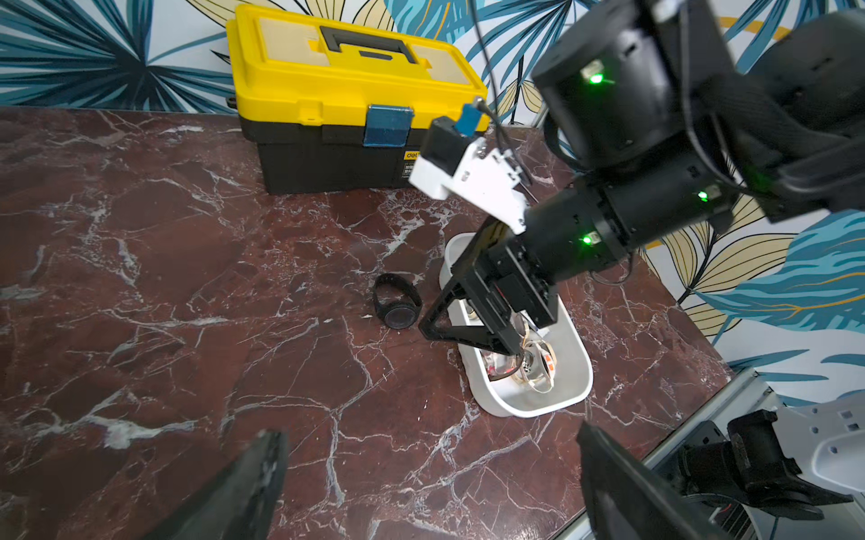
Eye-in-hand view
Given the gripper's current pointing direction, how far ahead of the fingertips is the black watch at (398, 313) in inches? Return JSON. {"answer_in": 10.2}
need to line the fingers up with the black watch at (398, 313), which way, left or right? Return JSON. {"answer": "left"}
